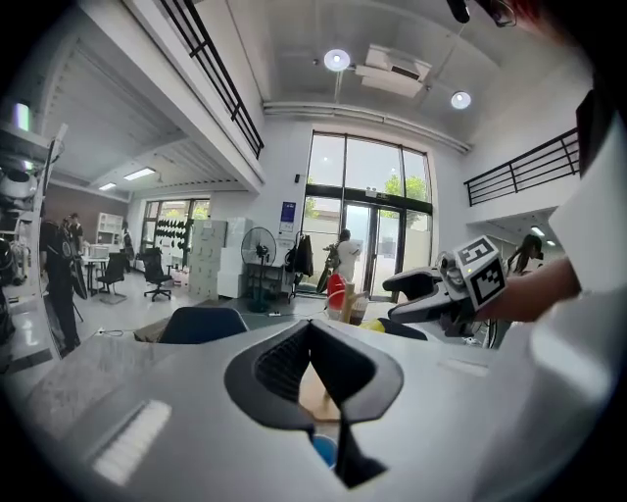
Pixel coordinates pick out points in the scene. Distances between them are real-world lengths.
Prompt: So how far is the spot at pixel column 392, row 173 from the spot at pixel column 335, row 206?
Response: 197 cm

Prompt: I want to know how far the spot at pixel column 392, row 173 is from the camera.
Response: 354 cm

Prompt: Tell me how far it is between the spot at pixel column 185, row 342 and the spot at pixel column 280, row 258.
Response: 281 cm

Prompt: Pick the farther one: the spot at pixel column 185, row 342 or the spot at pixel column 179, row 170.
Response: The spot at pixel column 179, row 170

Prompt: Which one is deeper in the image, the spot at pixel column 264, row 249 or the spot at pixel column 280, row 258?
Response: The spot at pixel column 280, row 258

